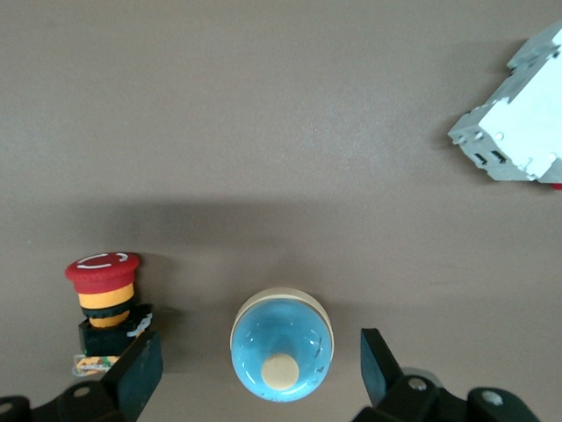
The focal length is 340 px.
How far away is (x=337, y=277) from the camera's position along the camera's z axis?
0.212 metres

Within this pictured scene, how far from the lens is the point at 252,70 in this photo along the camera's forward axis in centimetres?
20.1

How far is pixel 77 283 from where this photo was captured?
18.4 centimetres

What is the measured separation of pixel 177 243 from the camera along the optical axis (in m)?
0.212

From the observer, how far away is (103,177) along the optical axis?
0.209 m

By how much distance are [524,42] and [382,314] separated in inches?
7.19

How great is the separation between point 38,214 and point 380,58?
231mm

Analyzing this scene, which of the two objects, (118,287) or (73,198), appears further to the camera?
(73,198)

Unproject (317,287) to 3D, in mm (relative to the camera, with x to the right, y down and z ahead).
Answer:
(22, 47, 213)

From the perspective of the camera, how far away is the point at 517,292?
211mm

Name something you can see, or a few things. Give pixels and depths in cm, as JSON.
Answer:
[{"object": "red mushroom-head button", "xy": [104, 294], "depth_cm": 18.5}]

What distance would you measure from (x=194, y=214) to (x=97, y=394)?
0.121 metres

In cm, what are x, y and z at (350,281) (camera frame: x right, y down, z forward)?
(4.2, 4.3, 21.3)

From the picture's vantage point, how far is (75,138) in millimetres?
207

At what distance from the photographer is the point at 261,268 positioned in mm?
213

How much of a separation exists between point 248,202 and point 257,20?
0.108m

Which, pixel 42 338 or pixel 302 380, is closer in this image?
pixel 302 380
